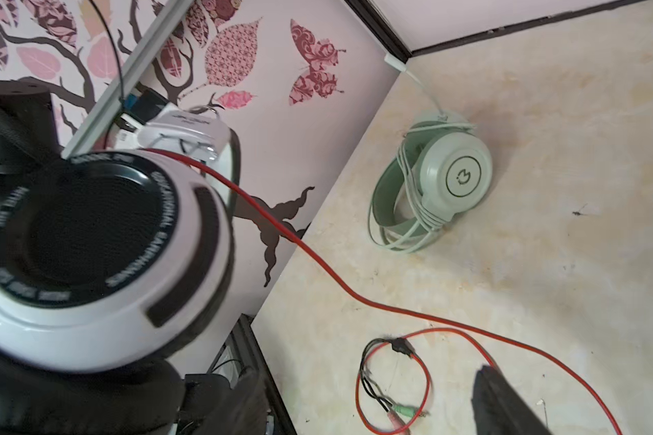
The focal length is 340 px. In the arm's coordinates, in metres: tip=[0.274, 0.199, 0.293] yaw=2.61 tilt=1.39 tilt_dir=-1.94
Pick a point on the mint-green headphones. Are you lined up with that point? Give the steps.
Mint-green headphones: at (438, 169)
Spot straight below the gripper: below the picture
Error right in the picture ≈ -0.037 m
Error up in the picture ≈ 0.300 m
Picture right, in the arm's axes = (cos(yaw), sin(yaw)) = (cos(2.61), sin(2.61)) = (-0.862, 0.507)
Picture up, in the arm's axes = (-sin(yaw), cos(yaw)) = (-0.507, -0.862)
Move = error right * picture right + error up * picture up = -0.037 * (-0.862, 0.507) + 0.300 * (-0.507, -0.862) = (-0.120, -0.277) m
Goal = tip + move = (0.274, 0.199) + (-0.120, -0.277) = (0.154, -0.078) m
Length of the move = sqrt((-0.120)^2 + (-0.277)^2) = 0.302 m
Lined up (within 0.02 m)? 0.302 >= 0.02, so no
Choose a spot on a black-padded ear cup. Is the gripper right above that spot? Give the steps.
Black-padded ear cup: at (32, 411)
Spot straight below the gripper: below the picture
Error right in the picture ≈ -0.111 m
Error up in the picture ≈ 0.007 m
Picture right, in the arm's axes = (cos(yaw), sin(yaw)) = (cos(2.61), sin(2.61)) = (-0.862, 0.507)
Picture up, in the arm's axes = (-sin(yaw), cos(yaw)) = (-0.507, -0.862)
Move = error right * picture right + error up * picture up = -0.111 * (-0.862, 0.507) + 0.007 * (-0.507, -0.862) = (0.092, -0.062) m
Goal = tip + move = (0.274, 0.199) + (0.092, -0.062) = (0.366, 0.137) m
Length of the move = sqrt(0.092^2 + (-0.062)^2) = 0.111 m
Lined up (within 0.02 m)? 0.111 >= 0.02, so no
